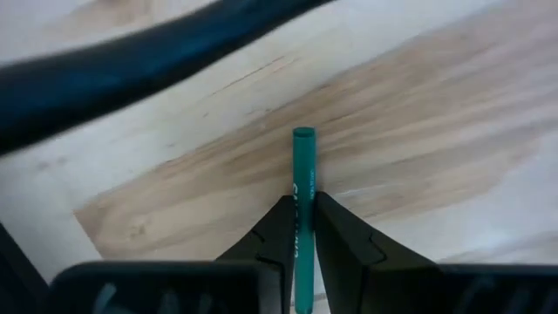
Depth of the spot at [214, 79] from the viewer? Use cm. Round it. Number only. 9
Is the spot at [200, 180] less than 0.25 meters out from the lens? yep
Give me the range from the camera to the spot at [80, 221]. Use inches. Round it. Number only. 4
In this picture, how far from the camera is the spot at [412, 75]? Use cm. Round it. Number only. 9
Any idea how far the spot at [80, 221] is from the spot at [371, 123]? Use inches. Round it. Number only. 4
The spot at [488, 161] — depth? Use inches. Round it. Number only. 4
